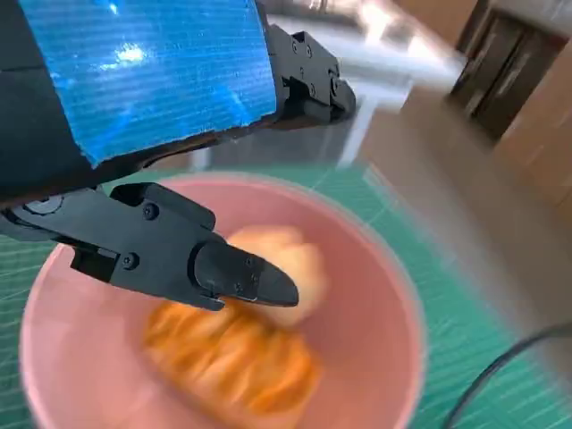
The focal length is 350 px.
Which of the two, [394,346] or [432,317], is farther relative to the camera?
[432,317]

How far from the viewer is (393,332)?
0.186 meters

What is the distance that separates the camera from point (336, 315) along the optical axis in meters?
0.219

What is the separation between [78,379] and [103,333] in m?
0.027

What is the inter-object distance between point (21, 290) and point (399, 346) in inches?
10.57

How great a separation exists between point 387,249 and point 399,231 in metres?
0.039

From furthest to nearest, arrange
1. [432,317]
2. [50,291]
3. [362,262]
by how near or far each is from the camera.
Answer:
[432,317] → [362,262] → [50,291]

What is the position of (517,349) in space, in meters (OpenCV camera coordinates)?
(0.197, 0.112, 0.292)

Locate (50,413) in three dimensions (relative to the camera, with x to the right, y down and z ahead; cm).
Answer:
(-8.3, 7.0, 12.3)

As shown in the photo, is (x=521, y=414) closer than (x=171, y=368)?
No

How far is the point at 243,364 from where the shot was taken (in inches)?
6.98

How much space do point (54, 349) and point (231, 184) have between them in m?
0.133

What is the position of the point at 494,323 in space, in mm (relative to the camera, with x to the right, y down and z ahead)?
(193, 99, 319)

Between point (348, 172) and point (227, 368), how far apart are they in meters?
0.343

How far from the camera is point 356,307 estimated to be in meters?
0.211

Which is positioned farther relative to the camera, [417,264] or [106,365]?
[417,264]

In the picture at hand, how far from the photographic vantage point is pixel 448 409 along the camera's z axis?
0.250 m

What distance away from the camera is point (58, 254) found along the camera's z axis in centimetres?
15.8

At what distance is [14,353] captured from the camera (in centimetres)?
22.6

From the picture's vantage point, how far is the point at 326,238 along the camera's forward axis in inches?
9.04

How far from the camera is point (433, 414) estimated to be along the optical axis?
24.6cm

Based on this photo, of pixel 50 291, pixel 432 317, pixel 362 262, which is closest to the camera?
pixel 50 291
